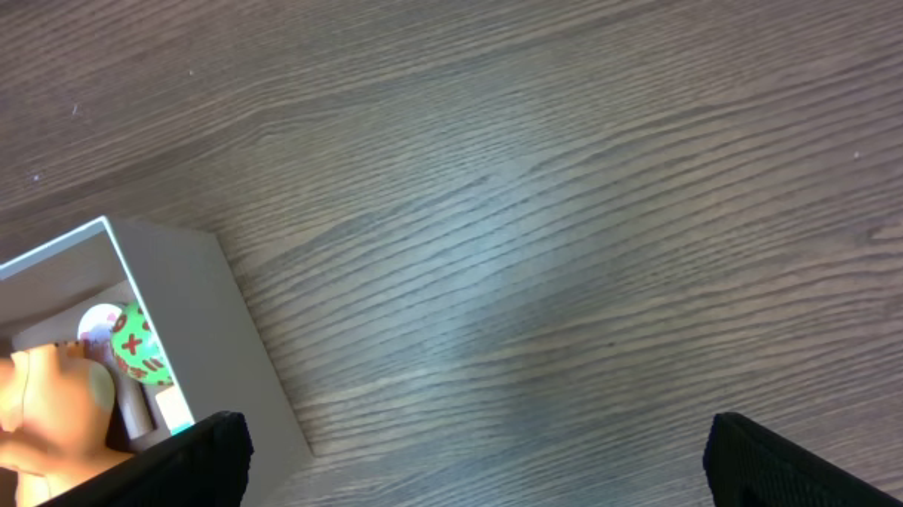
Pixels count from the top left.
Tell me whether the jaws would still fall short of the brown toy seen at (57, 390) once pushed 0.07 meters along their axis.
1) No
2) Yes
2
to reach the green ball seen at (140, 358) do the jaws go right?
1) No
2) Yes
1
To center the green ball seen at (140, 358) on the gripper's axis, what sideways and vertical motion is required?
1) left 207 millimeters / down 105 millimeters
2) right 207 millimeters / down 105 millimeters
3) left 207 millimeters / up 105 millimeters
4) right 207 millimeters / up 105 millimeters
1
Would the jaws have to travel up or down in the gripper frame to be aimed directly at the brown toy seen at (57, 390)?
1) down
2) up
1
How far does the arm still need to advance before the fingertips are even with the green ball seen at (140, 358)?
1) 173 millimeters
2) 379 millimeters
1
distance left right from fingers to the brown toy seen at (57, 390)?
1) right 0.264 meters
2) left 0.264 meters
2
